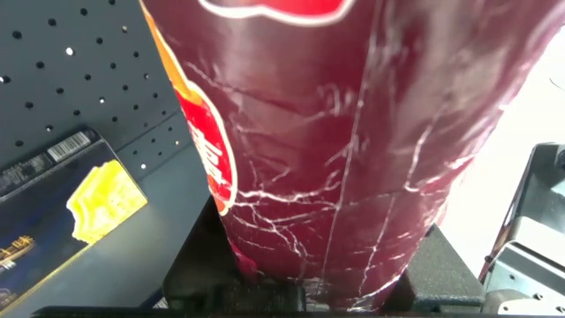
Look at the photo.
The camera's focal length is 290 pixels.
1. What's the distance to the spot at (48, 178) from the camera position? Reply in plain English.
In this image, the depth of the spot at (48, 178) is roughly 9.2 inches.
2. For this image, determine the depth of the spot at (506, 229). Reply in plain English.
Measured from the camera, the spot at (506, 229) is 17.1 inches away.
3. Depth estimate for the spot at (27, 262), please. Reply in plain English.
The camera is separated from the spot at (27, 262) by 9.9 inches.
4. depth of the spot at (96, 163)
Reply in plain English.
The distance from the camera to the spot at (96, 163) is 10.2 inches.
5. For this image, determine the depth of the spot at (146, 229). Reply in plain English.
The spot at (146, 229) lies at roughly 12.6 inches from the camera.
6. Is the spot at (42, 131) at a shallower depth than the spot at (160, 162)?
yes
